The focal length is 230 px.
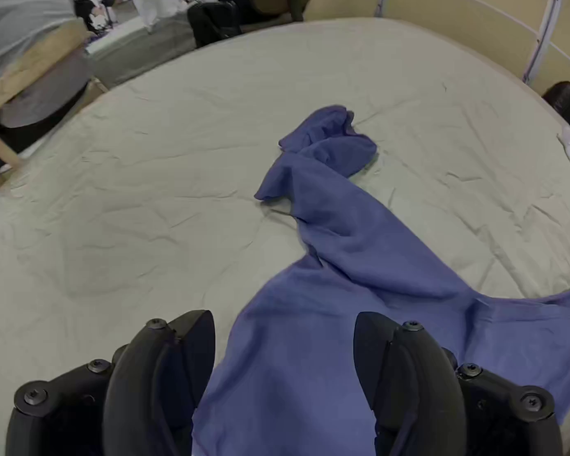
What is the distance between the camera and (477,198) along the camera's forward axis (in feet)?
0.725

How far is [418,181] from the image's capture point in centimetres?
23.4

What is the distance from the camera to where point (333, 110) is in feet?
0.827

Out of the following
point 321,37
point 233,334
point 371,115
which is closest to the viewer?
point 233,334

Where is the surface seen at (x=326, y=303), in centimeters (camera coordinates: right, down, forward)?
(3.2, 5.9, 17.3)

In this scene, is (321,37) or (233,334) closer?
(233,334)

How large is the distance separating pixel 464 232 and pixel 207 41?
157.9cm

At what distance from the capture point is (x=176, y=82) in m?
0.367

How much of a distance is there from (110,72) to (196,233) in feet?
4.818

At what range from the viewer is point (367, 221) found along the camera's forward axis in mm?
182

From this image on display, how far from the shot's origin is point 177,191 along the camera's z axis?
0.773ft

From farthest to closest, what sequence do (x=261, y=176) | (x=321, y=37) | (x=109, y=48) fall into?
(x=109, y=48) → (x=321, y=37) → (x=261, y=176)

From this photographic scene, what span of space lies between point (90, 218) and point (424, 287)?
0.359 m

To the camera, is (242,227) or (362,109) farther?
(362,109)

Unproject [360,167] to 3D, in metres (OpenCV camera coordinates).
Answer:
(0.082, -0.064, 0.237)

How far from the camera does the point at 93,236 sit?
0.689 feet

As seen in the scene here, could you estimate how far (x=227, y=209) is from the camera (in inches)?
8.77

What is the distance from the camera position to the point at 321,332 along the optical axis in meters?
0.165

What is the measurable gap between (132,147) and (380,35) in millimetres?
728

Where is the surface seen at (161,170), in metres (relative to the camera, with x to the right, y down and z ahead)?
(-0.150, -0.067, 0.251)

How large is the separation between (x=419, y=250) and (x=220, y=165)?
0.725ft

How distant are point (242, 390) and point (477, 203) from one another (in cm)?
30.9

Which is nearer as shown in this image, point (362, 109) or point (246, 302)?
point (246, 302)
